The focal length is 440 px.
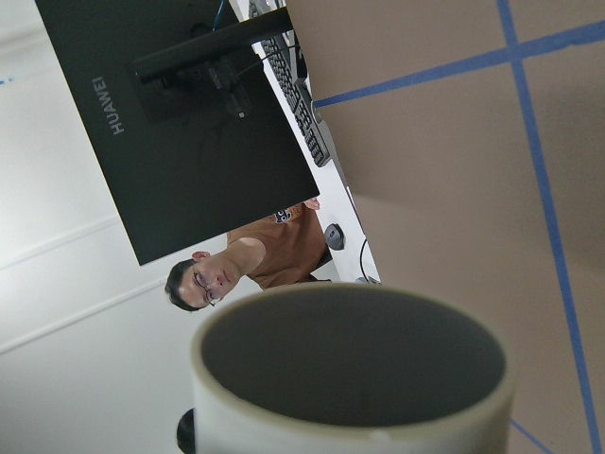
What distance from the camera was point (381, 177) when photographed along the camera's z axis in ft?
1.86

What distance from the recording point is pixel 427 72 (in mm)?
383

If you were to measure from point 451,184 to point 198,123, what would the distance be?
1.523 ft

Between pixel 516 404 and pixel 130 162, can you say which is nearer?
pixel 516 404

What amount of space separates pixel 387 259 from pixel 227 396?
602 mm

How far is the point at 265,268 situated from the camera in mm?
1620

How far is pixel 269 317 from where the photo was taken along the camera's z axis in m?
0.14

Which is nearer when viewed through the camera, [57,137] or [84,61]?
[84,61]

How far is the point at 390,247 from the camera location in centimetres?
63.8

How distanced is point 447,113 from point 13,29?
7.098ft

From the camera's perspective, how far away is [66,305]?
2.40 m

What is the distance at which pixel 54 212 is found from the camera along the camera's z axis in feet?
7.64

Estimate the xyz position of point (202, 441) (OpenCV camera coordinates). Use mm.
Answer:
(-26, 55, 112)

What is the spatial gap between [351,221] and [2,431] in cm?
246.5

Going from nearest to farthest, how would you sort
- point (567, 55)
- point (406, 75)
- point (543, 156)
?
point (567, 55), point (543, 156), point (406, 75)

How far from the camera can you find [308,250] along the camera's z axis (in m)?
1.61

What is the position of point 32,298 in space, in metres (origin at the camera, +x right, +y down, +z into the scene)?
(-1.461, 0.392, 2.351)

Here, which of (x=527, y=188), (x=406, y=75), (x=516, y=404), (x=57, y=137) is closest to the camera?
(x=527, y=188)

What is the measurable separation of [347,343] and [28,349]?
9.055ft

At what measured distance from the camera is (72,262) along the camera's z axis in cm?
238.1

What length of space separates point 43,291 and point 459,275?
97.29 inches

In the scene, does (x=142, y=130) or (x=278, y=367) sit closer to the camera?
(x=278, y=367)

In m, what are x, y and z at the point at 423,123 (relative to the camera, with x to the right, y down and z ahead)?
(0.116, -0.099, 0.425)
